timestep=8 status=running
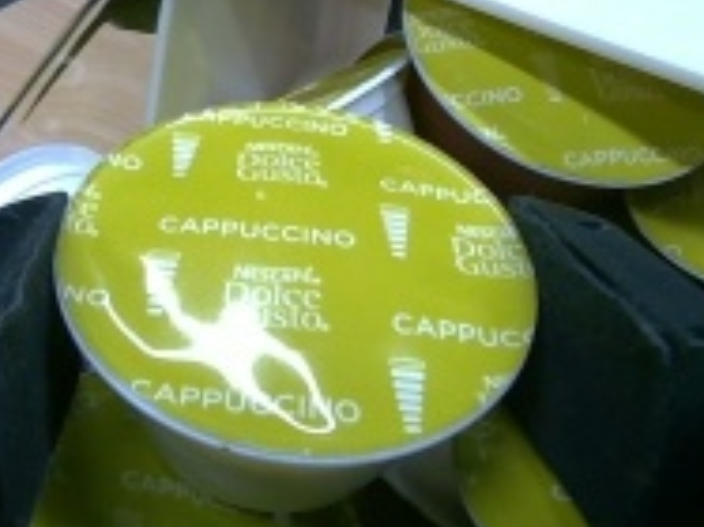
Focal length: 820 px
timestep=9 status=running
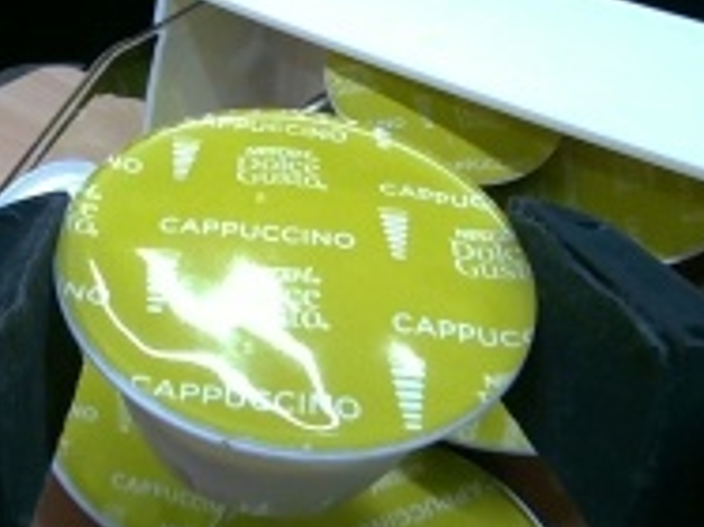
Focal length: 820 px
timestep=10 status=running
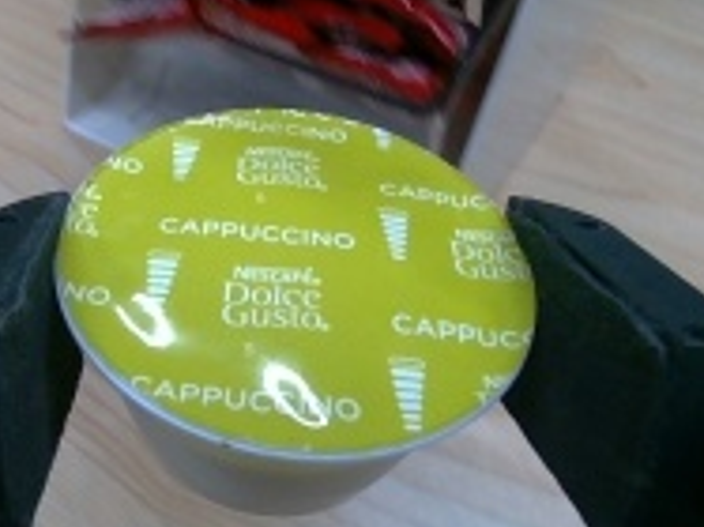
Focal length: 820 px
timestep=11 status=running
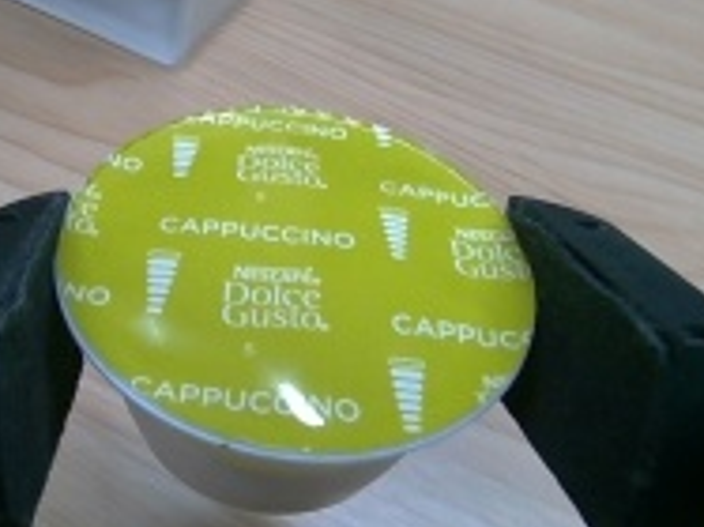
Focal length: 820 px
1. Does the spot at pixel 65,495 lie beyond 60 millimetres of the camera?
yes
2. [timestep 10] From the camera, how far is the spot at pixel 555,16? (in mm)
233
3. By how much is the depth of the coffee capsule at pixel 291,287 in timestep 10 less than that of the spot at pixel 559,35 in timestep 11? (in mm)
165
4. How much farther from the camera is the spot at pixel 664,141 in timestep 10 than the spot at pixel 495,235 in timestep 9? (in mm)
218
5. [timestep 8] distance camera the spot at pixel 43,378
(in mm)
77
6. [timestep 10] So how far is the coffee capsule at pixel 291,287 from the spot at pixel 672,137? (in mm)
262
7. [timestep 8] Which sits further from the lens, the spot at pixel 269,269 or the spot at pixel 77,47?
spot at pixel 77,47
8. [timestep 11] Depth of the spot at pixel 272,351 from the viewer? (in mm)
71
